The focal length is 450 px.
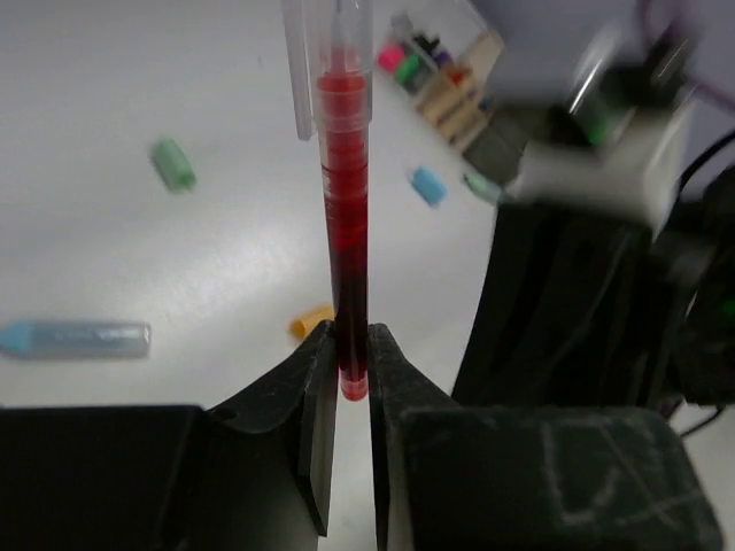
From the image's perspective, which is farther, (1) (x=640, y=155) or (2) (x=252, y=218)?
(2) (x=252, y=218)

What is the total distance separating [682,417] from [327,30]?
27.75 inches

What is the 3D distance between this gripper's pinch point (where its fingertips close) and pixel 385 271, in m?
0.310

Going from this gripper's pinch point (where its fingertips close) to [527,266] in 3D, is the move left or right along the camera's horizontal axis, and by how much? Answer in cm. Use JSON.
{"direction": "right", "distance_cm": 6.6}

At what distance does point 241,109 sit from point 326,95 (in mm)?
402

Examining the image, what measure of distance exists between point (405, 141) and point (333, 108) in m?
0.475

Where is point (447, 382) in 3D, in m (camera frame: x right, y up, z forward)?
(0.075, -0.099, 0.443)

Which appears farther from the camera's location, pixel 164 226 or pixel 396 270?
pixel 396 270

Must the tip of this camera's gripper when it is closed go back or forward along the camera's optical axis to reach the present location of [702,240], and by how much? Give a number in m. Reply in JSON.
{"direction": "forward", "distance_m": 0.037}

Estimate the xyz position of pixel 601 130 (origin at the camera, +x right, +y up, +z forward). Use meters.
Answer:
(0.076, 0.050, 0.146)

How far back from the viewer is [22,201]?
1.078 feet

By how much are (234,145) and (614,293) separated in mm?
374

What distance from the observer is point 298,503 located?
7.2 centimetres

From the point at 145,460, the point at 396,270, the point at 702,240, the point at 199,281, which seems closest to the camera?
the point at 145,460

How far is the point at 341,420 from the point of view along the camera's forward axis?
1.248ft

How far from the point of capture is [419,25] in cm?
61.7

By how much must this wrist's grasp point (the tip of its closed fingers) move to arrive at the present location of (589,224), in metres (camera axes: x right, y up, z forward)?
(0.085, 0.037, 0.012)

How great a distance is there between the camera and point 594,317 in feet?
0.525

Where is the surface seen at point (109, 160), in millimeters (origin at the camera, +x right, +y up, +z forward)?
(-217, 101, 370)

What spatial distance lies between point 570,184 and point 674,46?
5.3 centimetres

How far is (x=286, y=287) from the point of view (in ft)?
1.316

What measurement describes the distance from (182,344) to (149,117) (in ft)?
0.694

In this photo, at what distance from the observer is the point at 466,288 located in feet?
1.642

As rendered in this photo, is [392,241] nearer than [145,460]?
No

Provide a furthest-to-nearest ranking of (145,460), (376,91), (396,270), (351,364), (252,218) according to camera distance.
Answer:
(376,91) > (396,270) > (252,218) > (351,364) > (145,460)

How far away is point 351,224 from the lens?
0.107m

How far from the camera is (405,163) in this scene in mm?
530
